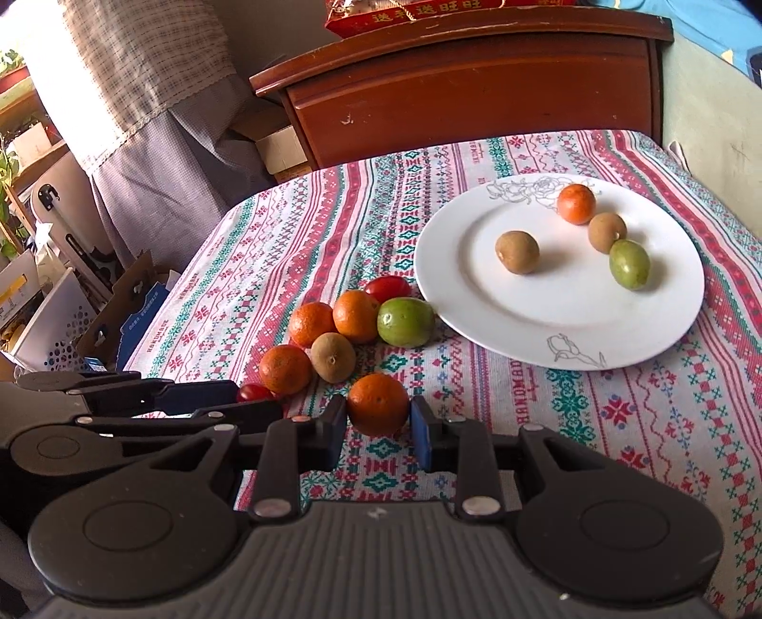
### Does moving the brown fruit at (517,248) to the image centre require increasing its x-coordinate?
no

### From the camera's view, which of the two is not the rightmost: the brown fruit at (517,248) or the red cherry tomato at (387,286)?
the red cherry tomato

